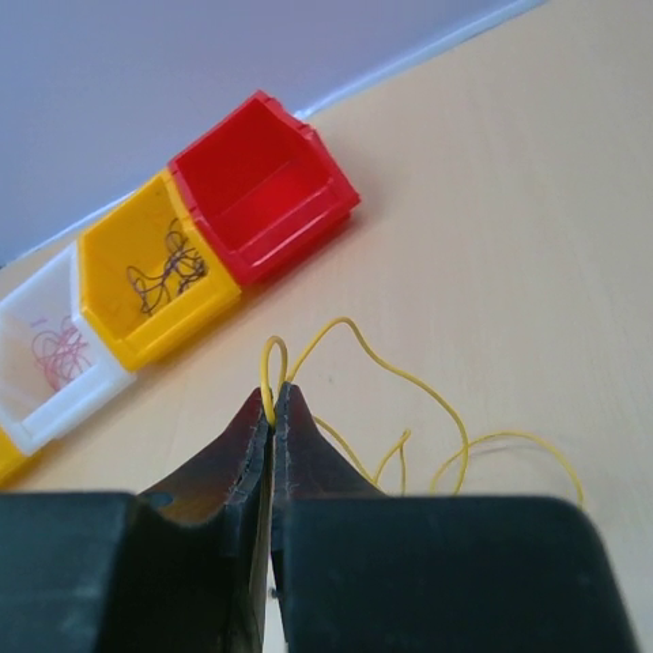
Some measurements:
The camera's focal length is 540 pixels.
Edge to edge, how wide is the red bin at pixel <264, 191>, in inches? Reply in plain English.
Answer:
A gripper closing on the red bin at pixel <264, 191> needs an opening of about 4.6in.
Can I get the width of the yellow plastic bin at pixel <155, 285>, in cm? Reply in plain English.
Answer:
The true width of the yellow plastic bin at pixel <155, 285> is 11.8cm.
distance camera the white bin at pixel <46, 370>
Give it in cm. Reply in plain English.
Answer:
From the lens, the white bin at pixel <46, 370> is about 55.5cm away.
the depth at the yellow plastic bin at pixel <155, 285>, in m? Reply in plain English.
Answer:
From where the picture was taken, the yellow plastic bin at pixel <155, 285> is about 0.561m away.
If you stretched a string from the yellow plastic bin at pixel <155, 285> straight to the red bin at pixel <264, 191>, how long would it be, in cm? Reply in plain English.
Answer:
The Euclidean distance from the yellow plastic bin at pixel <155, 285> to the red bin at pixel <264, 191> measures 15.0cm.
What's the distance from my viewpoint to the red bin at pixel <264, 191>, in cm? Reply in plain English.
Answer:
Looking through the camera, the red bin at pixel <264, 191> is about 56.1cm away.
